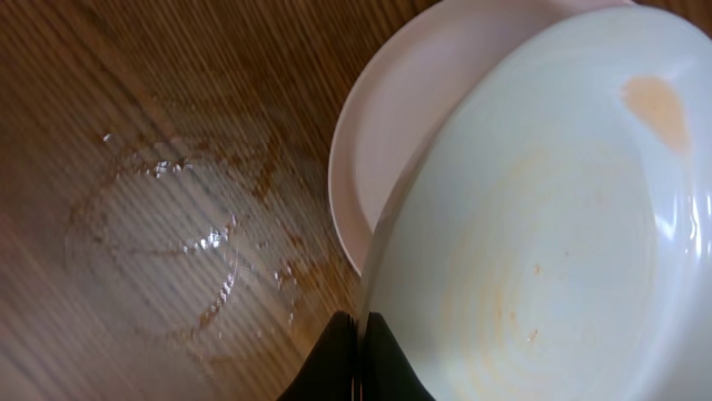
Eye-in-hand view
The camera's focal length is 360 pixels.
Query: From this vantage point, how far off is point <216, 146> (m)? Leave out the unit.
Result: 0.201
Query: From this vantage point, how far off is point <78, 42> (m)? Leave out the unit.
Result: 0.186
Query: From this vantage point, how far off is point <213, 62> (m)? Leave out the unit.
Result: 0.188
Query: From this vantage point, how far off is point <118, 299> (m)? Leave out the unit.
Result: 0.232
